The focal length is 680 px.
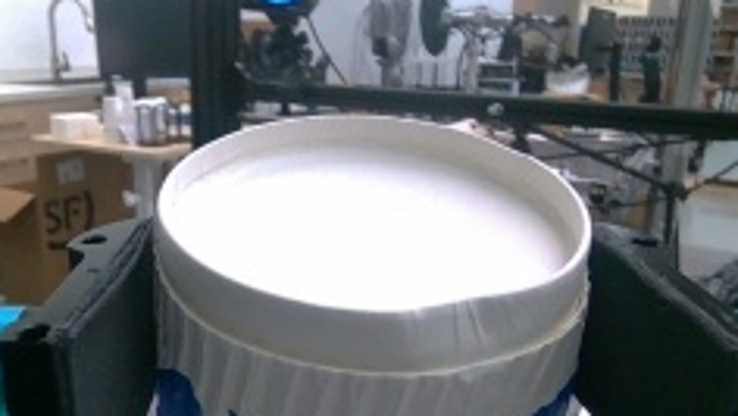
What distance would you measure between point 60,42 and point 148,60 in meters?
0.687

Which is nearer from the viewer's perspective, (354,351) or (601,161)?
(354,351)

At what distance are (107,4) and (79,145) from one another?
92.8cm

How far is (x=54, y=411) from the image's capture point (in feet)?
0.218

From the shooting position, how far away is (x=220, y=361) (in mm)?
79

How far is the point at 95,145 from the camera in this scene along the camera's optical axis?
2.102 m

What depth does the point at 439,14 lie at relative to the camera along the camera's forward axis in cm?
450.0

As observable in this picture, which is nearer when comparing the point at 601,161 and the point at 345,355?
the point at 345,355

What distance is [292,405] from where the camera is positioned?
0.076 meters

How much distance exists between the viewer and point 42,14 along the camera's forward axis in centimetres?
312.7

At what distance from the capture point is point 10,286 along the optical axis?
2476 millimetres

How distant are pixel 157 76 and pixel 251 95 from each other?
68.44 inches

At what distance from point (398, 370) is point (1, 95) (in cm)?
294.8

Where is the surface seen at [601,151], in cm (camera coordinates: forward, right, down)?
(170.6, 55.3, -13.1)

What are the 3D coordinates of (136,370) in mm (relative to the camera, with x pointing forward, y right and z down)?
(84, -30, 21)

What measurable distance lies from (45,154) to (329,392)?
2.517 meters

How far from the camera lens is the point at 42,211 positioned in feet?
7.580

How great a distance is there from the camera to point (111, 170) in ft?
8.254

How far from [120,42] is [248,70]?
170.4cm

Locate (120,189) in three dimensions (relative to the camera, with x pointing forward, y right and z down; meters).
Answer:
(2.562, -0.968, -0.073)
